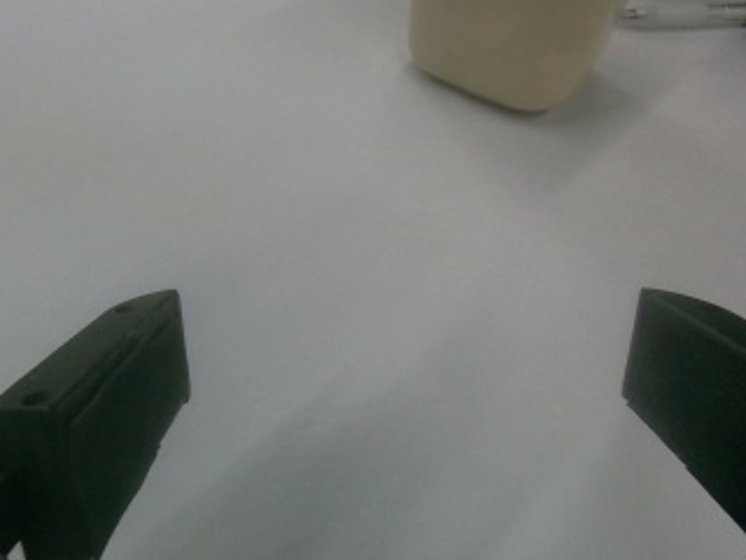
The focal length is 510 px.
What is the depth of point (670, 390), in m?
0.083
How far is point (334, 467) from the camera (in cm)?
13.3
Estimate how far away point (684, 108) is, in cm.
24.3
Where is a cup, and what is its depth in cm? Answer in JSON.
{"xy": [514, 45], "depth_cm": 20.2}
